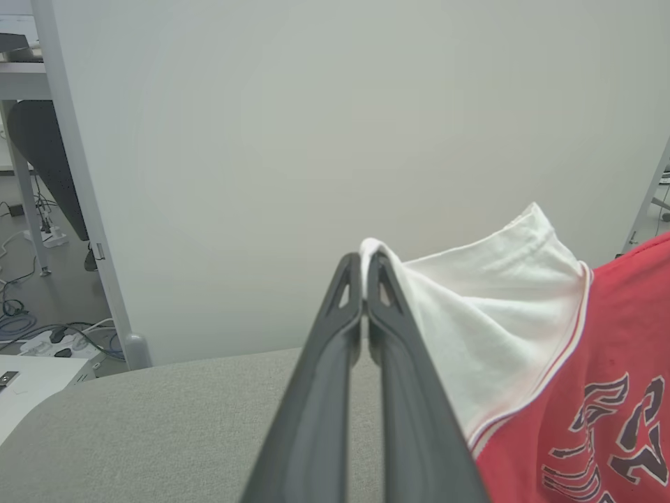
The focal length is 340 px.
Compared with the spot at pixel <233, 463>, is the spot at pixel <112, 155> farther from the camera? yes
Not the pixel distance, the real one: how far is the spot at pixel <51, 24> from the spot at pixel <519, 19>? approx. 28.8in
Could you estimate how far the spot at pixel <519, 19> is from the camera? approx. 21.5in
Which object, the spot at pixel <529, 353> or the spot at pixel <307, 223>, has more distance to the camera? the spot at pixel <307, 223>
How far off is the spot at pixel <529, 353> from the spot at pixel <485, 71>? approx. 23.4in
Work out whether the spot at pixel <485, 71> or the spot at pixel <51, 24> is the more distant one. the spot at pixel <485, 71>
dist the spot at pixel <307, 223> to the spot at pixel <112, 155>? approx. 13.6in
